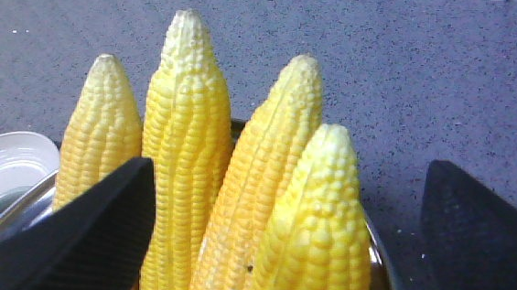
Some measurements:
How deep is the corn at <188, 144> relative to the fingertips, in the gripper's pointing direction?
Approximately 9.1 cm.
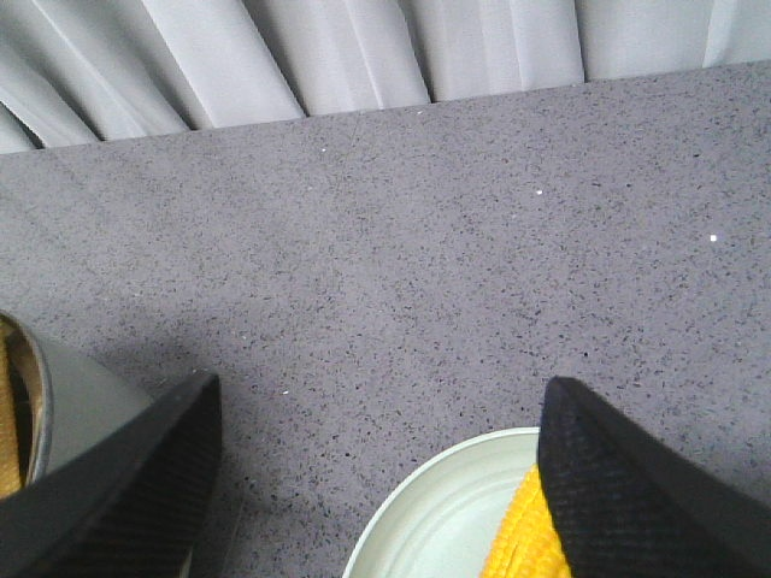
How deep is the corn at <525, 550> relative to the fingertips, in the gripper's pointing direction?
Approximately 9.4 cm.
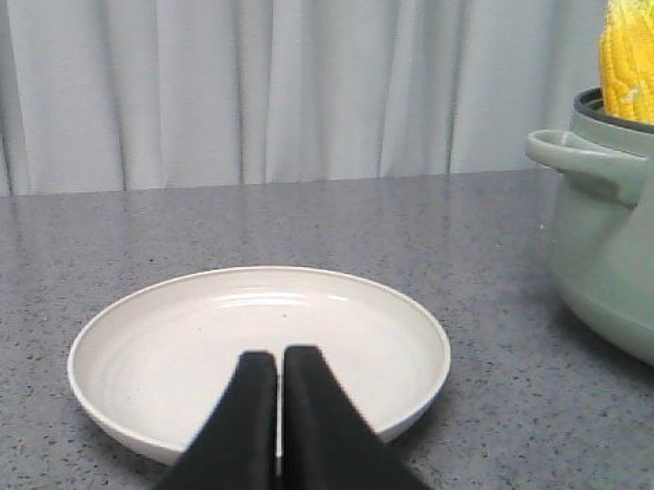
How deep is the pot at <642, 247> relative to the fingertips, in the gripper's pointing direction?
Approximately 21.3 cm.
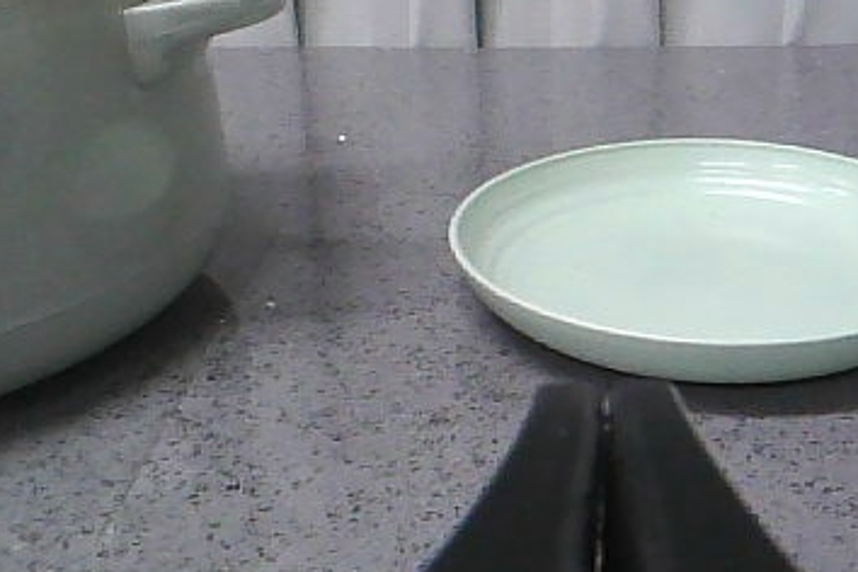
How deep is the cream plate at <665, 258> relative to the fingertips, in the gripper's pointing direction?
Approximately 33.6 cm.
